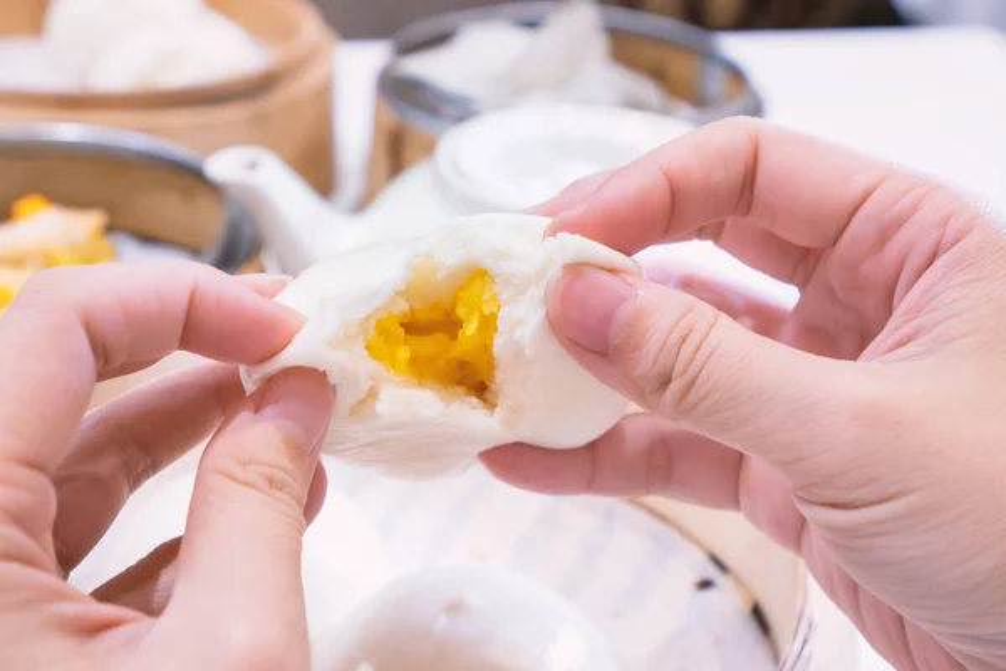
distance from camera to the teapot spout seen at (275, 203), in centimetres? 40 centimetres
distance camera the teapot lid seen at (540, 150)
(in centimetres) 41 centimetres
